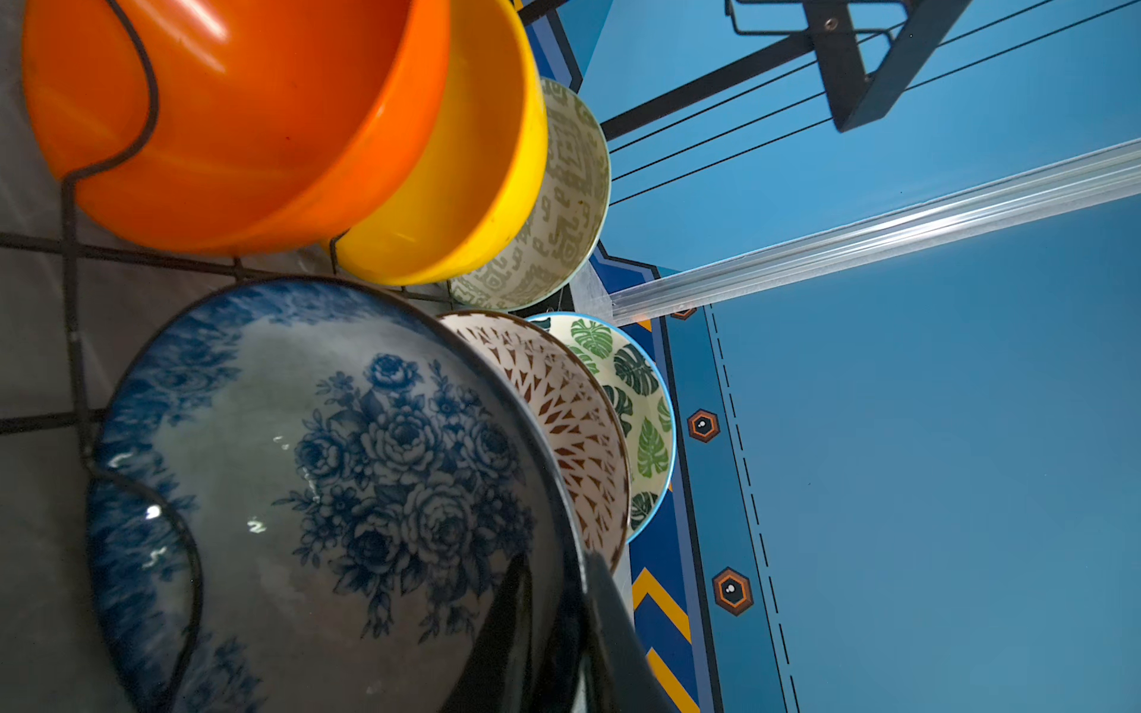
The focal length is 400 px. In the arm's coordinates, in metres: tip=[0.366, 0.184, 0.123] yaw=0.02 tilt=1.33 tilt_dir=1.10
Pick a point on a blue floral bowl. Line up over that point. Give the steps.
Blue floral bowl: at (350, 461)
Spot straight below the gripper: (454, 580)
Gap right in the picture ≈ -0.021 m
Gap up in the picture ≈ 0.027 m
Picture right, in the arm's axes = (cos(yaw), sin(yaw)) = (cos(0.02), sin(0.02)) = (1.000, 0.020)
Picture up, in the arm's axes = (-sin(yaw), cos(yaw)) = (-0.020, 1.000)
Move = gap right × picture right + gap up × picture up = -0.021 × (1.000, 0.020) + 0.027 × (-0.020, 1.000) = (-0.022, 0.027) m
New position = tip + move = (0.366, 0.184) + (-0.022, 0.027) = (0.344, 0.211) m
Length of the move = √((-0.022)² + 0.027²) = 0.035 m
Lined up before moving (within 0.02 m)? 0.035 ≥ 0.02, so no
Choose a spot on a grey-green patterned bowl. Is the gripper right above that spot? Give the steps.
Grey-green patterned bowl: at (529, 254)
Spot straight below the gripper: (454, 580)
Gap right in the picture ≈ 0.062 m
Gap up in the picture ≈ 0.179 m
Picture right, in the arm's axes = (cos(yaw), sin(yaw)) = (cos(0.02), sin(0.02)) = (1.000, 0.020)
Picture up, in the arm's axes = (-sin(yaw), cos(yaw)) = (-0.020, 1.000)
Move = gap right × picture right + gap up × picture up = 0.062 × (1.000, 0.020) + 0.179 × (-0.020, 1.000) = (0.058, 0.180) m
New position = tip + move = (0.366, 0.184) + (0.058, 0.180) = (0.424, 0.364) m
Length of the move = √(0.058² + 0.180²) = 0.189 m
Lined up (within 0.02 m)? 0.189 ≥ 0.02, so no
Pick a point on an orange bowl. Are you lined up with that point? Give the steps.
Orange bowl: at (303, 87)
Spot straight below the gripper: (454, 580)
Gap right in the picture ≈ -0.077 m
Gap up in the picture ≈ 0.119 m
Picture right, in the arm's axes = (cos(yaw), sin(yaw)) = (cos(0.02), sin(0.02)) = (1.000, 0.020)
Picture up, in the arm's axes = (-sin(yaw), cos(yaw)) = (-0.020, 1.000)
Move = gap right × picture right + gap up × picture up = -0.077 × (1.000, 0.020) + 0.119 × (-0.020, 1.000) = (-0.079, 0.117) m
New position = tip + move = (0.366, 0.184) + (-0.079, 0.117) = (0.287, 0.301) m
Length of the move = √((-0.079)² + 0.117²) = 0.141 m
Lined up (within 0.02 m)? 0.141 ≥ 0.02, so no
